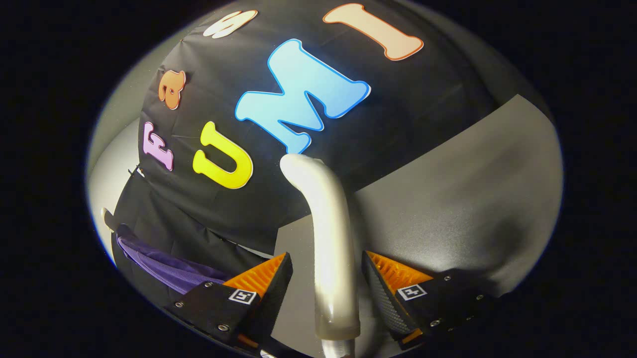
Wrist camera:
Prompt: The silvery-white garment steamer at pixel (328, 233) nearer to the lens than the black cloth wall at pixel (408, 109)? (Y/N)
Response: Y

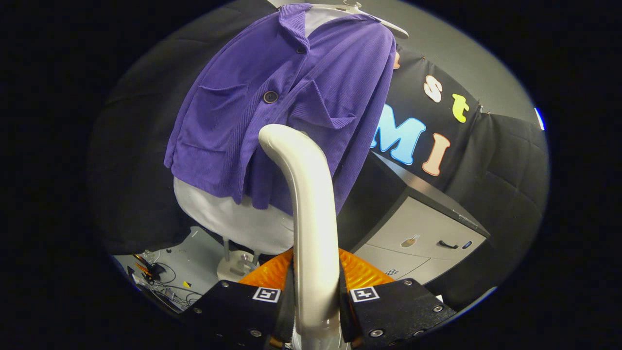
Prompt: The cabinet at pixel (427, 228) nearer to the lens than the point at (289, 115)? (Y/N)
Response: N

